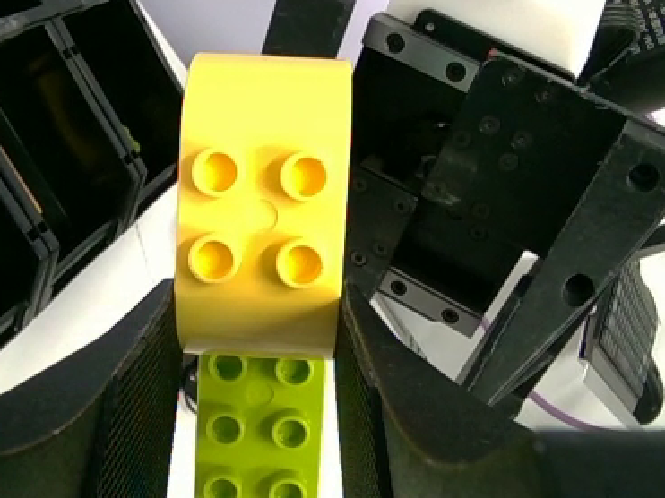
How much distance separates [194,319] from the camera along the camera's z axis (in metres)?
0.133

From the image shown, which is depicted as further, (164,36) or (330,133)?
(164,36)

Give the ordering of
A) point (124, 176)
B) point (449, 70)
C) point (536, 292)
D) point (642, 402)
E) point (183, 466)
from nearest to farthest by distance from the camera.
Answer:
point (536, 292), point (449, 70), point (124, 176), point (183, 466), point (642, 402)

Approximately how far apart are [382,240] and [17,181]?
11.23 inches

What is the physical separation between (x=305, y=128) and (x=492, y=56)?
8.5 cm

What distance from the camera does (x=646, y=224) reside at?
180mm

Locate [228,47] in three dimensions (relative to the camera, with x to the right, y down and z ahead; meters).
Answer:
(-0.123, -0.238, 0.809)

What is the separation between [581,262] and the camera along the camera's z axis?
184 mm

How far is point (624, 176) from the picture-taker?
0.179 m

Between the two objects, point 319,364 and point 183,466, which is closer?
point 319,364

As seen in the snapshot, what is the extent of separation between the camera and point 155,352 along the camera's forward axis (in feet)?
0.369

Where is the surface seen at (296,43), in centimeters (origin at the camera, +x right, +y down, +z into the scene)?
(-1.0, -5.9, 19.8)

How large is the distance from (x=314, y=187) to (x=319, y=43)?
82 mm

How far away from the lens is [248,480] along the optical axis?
153 millimetres

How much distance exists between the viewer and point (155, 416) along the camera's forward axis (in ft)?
0.373

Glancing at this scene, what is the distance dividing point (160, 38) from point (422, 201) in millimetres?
632

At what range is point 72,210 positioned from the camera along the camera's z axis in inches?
21.74

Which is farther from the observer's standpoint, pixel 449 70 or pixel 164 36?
pixel 164 36

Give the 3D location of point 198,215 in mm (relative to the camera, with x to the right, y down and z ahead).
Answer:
(-25, -6, 129)

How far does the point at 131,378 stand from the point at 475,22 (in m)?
0.153

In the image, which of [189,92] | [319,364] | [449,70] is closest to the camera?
[189,92]

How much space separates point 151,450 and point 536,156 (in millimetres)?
137

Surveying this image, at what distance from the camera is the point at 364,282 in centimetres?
24.2
